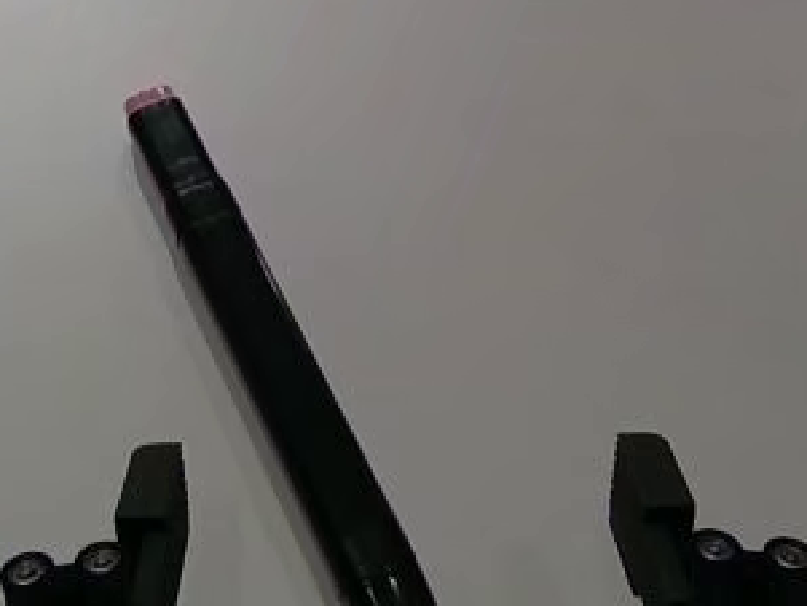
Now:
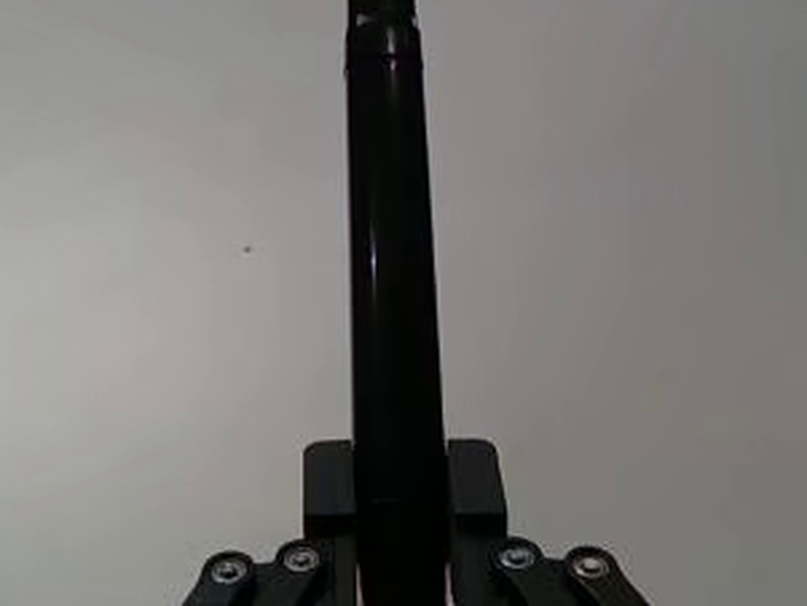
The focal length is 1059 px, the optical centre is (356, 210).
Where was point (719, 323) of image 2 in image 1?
out of view
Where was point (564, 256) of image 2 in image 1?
out of view
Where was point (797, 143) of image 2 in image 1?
out of view
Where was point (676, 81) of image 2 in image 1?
out of view
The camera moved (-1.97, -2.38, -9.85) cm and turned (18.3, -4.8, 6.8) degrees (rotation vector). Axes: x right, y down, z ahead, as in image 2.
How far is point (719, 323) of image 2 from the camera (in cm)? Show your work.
Same point in image 1: out of view, so can't triangulate
Depth by eye ≈ 37.4 cm
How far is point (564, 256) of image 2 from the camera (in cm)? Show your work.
Same point in image 1: out of view, so can't triangulate
Depth by eye ≈ 39.8 cm
